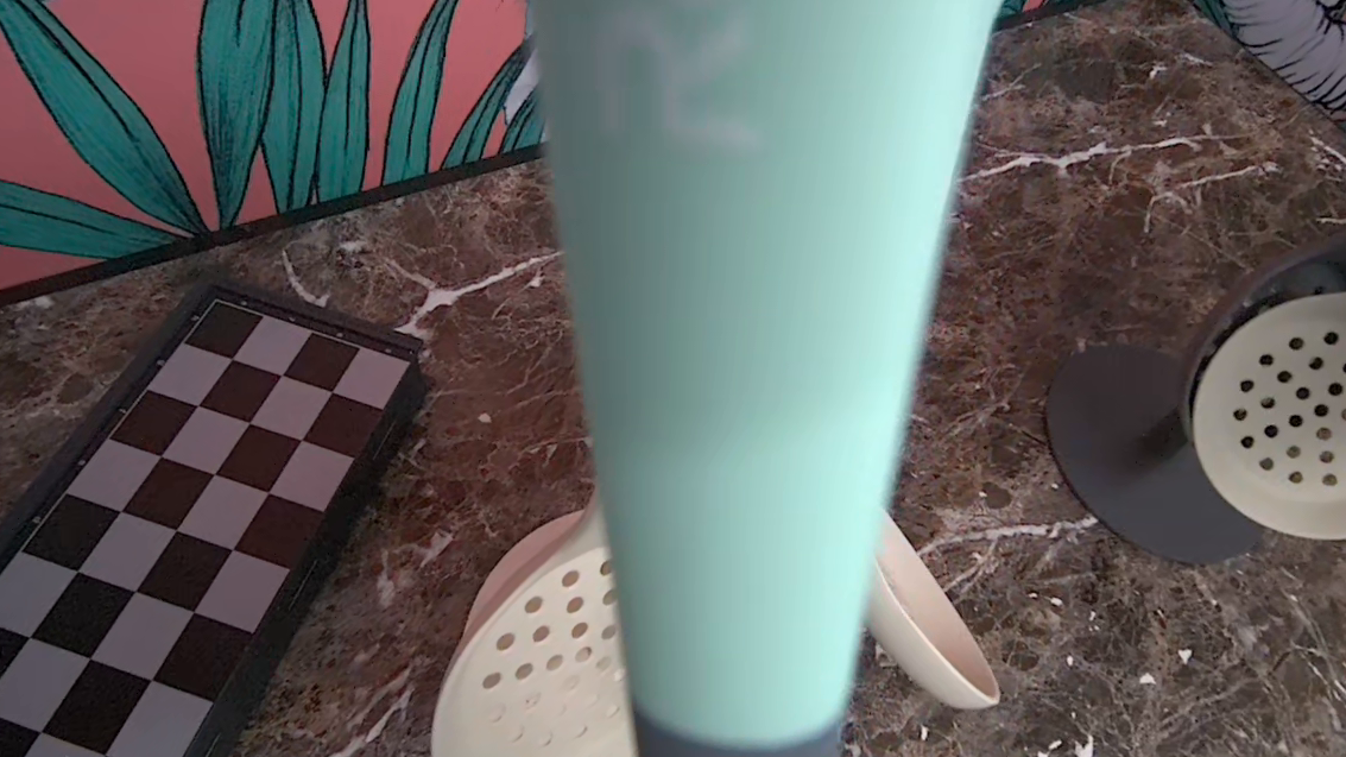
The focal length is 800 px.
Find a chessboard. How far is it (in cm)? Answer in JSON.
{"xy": [36, 744], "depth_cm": 30.7}
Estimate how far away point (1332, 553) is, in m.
0.47
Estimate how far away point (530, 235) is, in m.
0.52
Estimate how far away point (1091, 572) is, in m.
0.44
